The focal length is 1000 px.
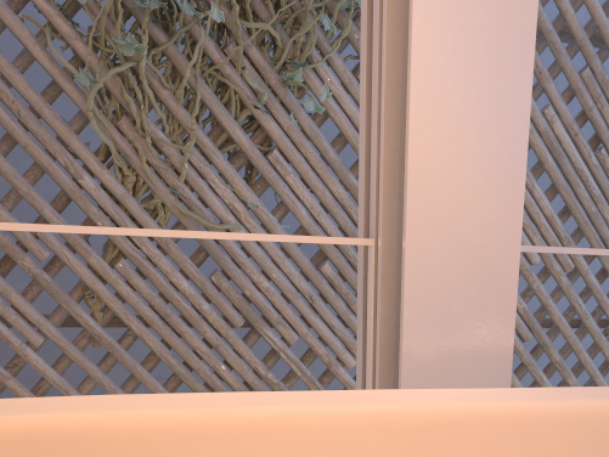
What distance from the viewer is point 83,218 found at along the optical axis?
4.10 meters

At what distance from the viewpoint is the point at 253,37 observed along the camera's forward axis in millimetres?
2753

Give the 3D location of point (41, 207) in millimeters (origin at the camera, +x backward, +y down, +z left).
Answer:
(-2643, -30, 604)

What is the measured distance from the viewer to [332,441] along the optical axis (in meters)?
0.82

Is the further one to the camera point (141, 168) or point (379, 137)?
point (141, 168)

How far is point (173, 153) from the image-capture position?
277 centimetres

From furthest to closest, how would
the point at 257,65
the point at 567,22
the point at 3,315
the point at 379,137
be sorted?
1. the point at 567,22
2. the point at 257,65
3. the point at 3,315
4. the point at 379,137

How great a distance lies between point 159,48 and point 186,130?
6.8 inches

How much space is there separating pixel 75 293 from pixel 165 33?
2.03 ft

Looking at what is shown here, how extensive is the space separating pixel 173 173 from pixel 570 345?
1319mm

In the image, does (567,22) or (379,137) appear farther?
(567,22)

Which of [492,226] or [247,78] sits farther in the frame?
[247,78]

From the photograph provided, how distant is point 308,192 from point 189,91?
359 mm

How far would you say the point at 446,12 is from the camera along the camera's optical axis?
49.7 inches

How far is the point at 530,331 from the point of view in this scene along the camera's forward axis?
321 centimetres

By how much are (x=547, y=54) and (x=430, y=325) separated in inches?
141

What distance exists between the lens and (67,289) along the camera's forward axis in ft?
13.4

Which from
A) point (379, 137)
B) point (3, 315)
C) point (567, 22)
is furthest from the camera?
point (567, 22)

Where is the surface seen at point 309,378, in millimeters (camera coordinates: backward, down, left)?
(-2895, 379, -5)

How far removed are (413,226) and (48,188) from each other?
3.01m

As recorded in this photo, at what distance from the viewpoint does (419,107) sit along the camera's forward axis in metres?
1.25

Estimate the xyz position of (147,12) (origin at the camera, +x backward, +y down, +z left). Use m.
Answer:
(-2.72, -0.43, 0.34)

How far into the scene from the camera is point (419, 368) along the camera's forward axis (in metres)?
1.25
